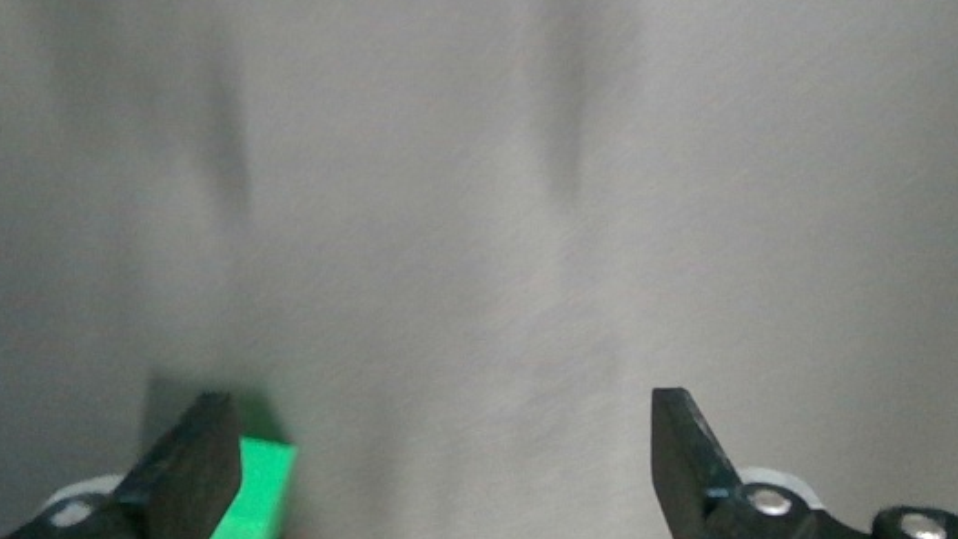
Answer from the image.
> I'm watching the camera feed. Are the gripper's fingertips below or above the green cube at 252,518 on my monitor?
In the picture, the gripper's fingertips are above the green cube at 252,518.
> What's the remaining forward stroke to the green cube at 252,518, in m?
I'd say 0.021 m.
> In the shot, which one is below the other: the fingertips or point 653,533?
Point 653,533 appears below the fingertips in the shot.
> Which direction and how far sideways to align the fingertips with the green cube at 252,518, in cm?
Should be 5.4 cm to the left.
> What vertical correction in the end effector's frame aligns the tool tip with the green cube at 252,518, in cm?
You'd move 3.3 cm down.
